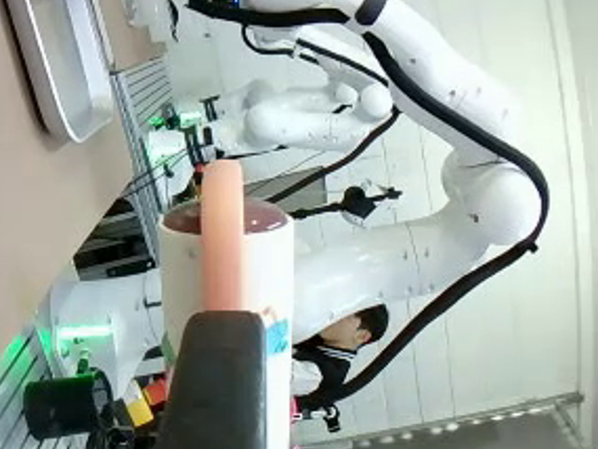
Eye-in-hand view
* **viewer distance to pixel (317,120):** 7.8 feet.
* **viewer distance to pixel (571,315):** 14.2 feet.
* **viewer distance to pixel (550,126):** 13.1 feet.
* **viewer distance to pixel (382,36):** 2.9 feet.
